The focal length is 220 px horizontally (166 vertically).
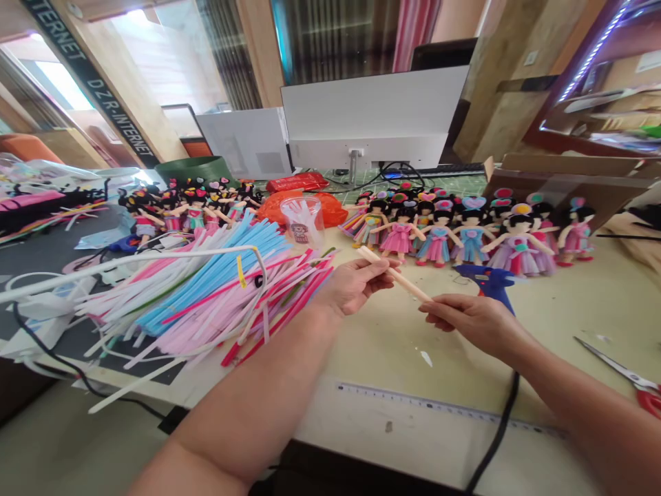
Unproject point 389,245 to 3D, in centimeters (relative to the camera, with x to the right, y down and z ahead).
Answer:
(12.1, -0.7, 45.4)

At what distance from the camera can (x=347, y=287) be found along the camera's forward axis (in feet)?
0.899

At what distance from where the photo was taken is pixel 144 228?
556 mm

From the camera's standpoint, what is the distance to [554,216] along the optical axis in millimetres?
432

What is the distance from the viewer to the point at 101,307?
307mm

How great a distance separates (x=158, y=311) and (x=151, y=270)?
0.460ft

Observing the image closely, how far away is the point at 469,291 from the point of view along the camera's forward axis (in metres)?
0.389

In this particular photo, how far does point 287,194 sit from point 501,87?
1.993 m

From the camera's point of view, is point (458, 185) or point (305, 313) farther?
point (458, 185)

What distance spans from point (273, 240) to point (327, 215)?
0.640 feet

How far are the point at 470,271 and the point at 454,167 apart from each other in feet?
2.552

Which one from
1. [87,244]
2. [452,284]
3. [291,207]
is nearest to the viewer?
[452,284]

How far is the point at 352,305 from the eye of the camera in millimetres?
287

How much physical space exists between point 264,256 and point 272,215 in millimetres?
201

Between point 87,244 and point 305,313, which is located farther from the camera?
point 87,244

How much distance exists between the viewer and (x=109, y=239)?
0.617 metres

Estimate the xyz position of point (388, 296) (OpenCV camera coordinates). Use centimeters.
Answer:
(10.2, 11.5, 39.3)

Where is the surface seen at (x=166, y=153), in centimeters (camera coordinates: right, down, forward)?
(-238.0, -182.5, 301.2)

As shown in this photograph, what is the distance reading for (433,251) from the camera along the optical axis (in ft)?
1.429

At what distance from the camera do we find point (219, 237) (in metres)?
0.452

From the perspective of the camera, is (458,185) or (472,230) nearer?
(472,230)

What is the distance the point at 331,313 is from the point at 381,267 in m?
0.104

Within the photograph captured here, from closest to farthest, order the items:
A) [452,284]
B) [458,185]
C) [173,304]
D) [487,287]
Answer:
[173,304], [487,287], [452,284], [458,185]
